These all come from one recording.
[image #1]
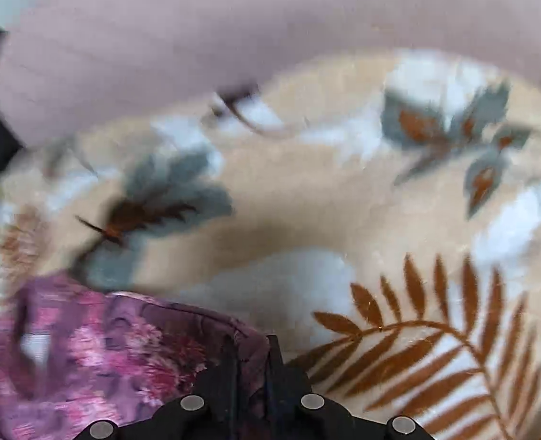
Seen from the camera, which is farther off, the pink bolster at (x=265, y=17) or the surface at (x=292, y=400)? I'd go with the pink bolster at (x=265, y=17).
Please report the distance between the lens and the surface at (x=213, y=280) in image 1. 6.8 in or so.
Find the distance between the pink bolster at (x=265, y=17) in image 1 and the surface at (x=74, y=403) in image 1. The distance is about 12.4 in.
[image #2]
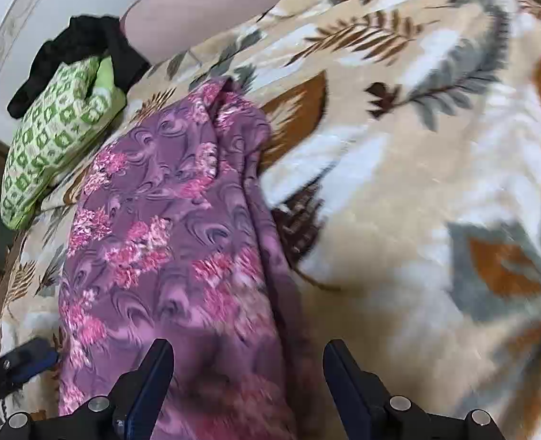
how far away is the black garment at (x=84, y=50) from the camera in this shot About 20.7 in from the camera.
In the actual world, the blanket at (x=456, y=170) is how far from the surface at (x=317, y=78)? 7.3 in
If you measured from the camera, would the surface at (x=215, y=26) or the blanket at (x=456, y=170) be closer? Looks like the blanket at (x=456, y=170).
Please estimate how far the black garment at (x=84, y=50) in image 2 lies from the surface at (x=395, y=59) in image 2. That's roughly 26.9 in.
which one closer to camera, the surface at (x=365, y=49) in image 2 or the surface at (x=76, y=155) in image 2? Going with the surface at (x=365, y=49) in image 2.
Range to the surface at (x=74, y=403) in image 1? That's 5.6 in.
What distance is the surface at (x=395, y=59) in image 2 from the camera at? Depth: 9.3 in.
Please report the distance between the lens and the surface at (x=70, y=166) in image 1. It's about 10.2 in away.
